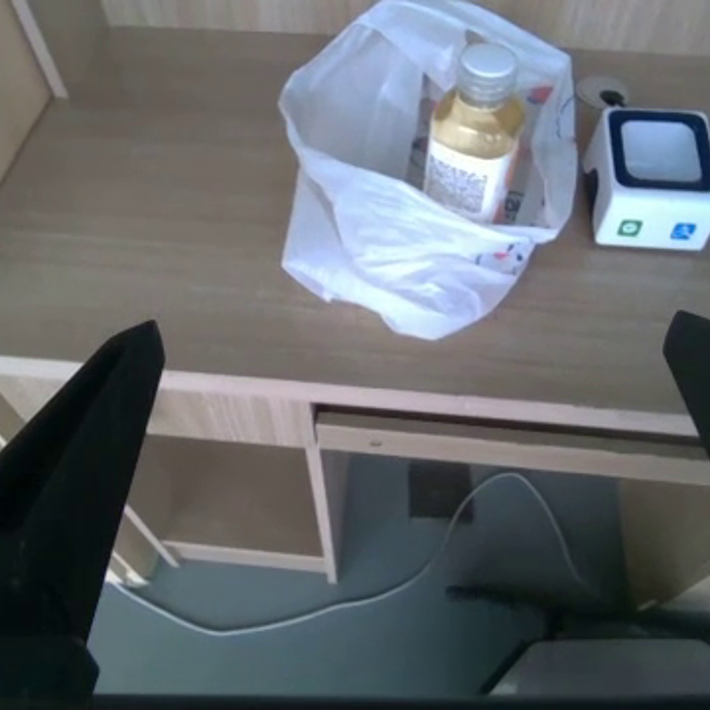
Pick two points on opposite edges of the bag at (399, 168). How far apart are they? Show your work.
Actual span ≈ 22.4 cm
Opposite edges: (301, 170), (577, 167)
Apparent span = √((577 - 301)² + (170 - 167)²) = 276 px
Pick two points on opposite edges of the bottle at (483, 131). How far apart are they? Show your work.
Actual span ≈ 5.9 cm
Opposite edges: (433, 120), (518, 140)
Apparent span = √((518 - 433)² + (140 - 120)²) = 87 px
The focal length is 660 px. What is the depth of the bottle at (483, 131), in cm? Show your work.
Depth = focal length · actual span / apparent span = 660 · 5.9 / 87 = 44.8 cm
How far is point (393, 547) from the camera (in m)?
1.103
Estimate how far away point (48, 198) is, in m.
0.593
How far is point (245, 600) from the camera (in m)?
1.058
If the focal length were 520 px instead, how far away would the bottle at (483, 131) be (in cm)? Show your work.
Depth = focal length · actual span / apparent span = 520 · 5.9 / 87 = 35.3 cm
